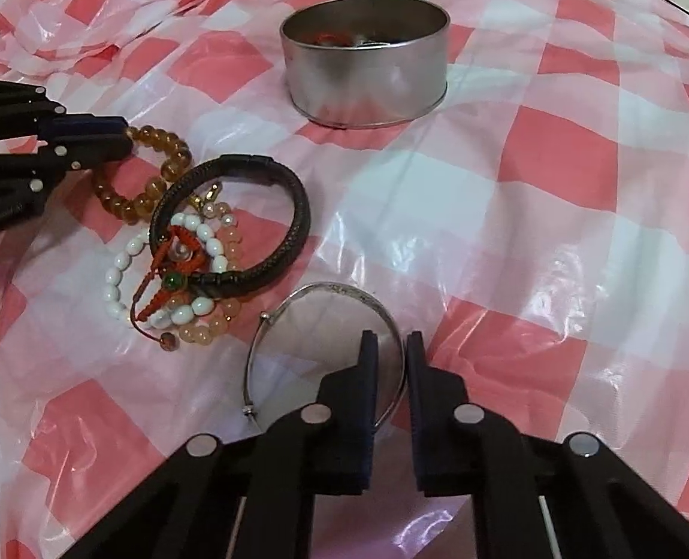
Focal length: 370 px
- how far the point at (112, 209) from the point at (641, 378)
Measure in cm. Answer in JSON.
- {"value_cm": 25.6}
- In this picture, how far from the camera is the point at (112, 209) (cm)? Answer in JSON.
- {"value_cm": 17.2}
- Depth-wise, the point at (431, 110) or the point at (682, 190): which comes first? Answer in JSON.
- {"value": "point at (682, 190)"}
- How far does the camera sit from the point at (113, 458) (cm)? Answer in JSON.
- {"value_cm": 11.0}
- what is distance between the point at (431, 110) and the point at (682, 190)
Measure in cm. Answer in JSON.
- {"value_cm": 14.1}
